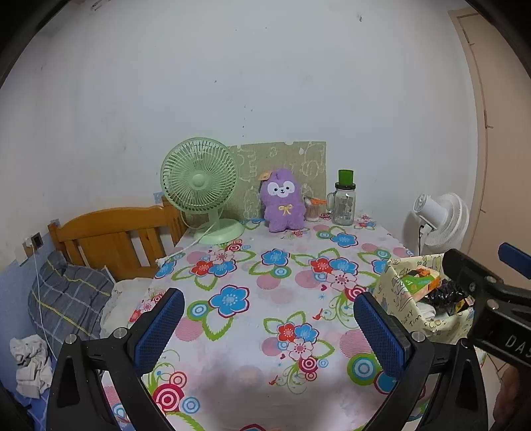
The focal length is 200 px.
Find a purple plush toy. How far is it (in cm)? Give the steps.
Pixel: (281, 198)
Edges: (264, 204), (300, 196)
Size in the image = √((300 - 264)² + (204 - 196)²) = 37 px
True size ≈ 12.4 cm
Depth = focal length × true size / size in the image = 200 × 12.4 / 37 = 67.0 cm
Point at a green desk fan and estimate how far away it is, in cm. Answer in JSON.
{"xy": [199, 169], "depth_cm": 49.0}
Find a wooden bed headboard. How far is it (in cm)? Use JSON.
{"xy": [102, 234], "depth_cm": 72.1}
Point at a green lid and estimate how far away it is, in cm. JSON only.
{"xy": [345, 174], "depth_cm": 61.3}
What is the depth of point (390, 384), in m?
0.187
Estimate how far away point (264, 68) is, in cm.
55.8
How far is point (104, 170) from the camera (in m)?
0.644
